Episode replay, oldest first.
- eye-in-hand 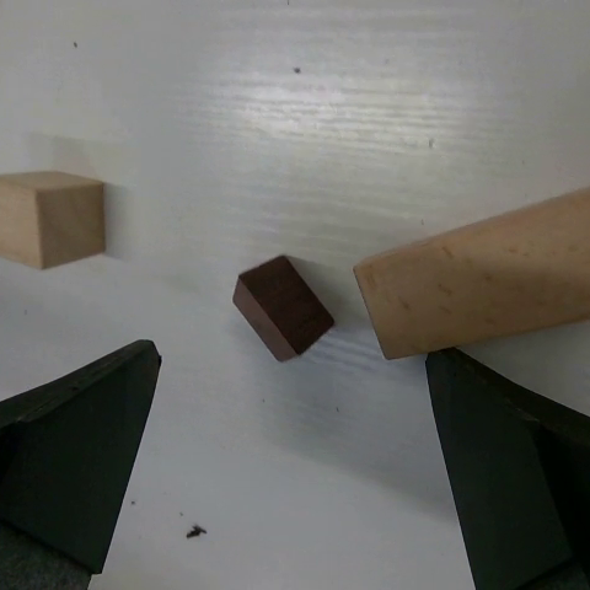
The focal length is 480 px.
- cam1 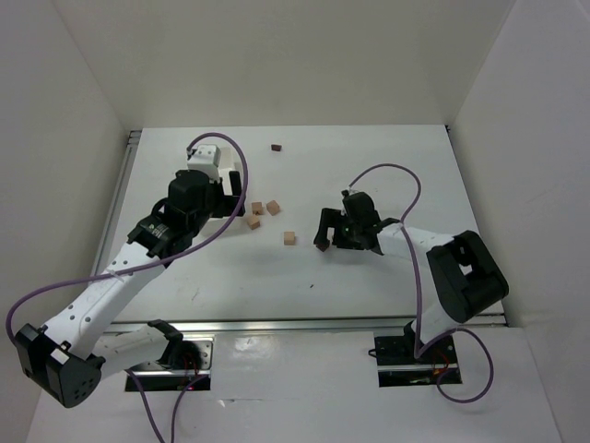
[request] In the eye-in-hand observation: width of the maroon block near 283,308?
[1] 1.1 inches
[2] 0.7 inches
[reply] 1
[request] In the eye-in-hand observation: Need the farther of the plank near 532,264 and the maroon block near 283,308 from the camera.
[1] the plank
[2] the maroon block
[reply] 2
